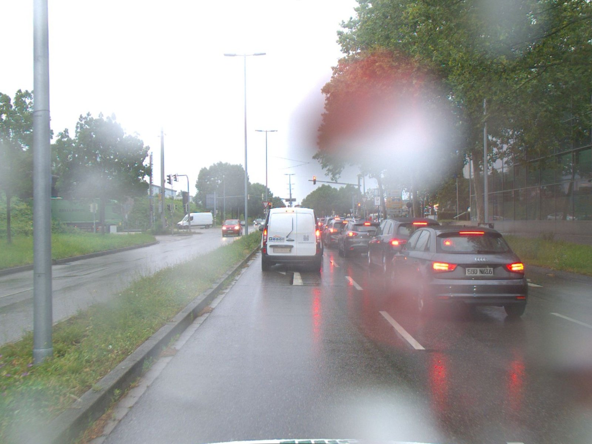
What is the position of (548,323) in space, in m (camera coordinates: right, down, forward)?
(3.79, 1.45, 8.99)

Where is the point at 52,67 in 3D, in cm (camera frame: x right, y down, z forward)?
(-233, -141, 571)

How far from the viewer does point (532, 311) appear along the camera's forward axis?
9299mm

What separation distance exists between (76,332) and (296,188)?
1065cm

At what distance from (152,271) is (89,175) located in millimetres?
35069

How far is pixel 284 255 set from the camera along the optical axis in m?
17.0

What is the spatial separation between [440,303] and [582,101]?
20168mm

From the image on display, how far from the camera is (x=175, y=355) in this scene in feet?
21.9

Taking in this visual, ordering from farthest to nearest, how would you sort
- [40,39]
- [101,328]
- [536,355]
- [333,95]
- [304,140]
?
[333,95]
[304,140]
[536,355]
[101,328]
[40,39]

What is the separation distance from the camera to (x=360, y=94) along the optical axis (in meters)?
29.9

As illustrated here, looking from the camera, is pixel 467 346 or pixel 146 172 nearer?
pixel 467 346

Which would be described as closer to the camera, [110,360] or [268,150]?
[110,360]

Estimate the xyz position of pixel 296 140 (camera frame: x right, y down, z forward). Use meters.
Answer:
(0.01, -2.21, 16.96)

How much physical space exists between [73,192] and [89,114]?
5.78m

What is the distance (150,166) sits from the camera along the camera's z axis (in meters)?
44.2

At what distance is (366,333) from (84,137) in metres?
38.6

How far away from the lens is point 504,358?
9068 mm

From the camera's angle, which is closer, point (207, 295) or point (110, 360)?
point (110, 360)

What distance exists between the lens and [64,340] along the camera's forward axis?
673 cm

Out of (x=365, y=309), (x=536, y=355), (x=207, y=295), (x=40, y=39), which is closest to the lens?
(x=40, y=39)

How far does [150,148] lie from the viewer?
4489cm

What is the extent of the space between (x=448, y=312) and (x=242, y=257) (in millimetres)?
11374

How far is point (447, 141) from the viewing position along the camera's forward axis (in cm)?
3011
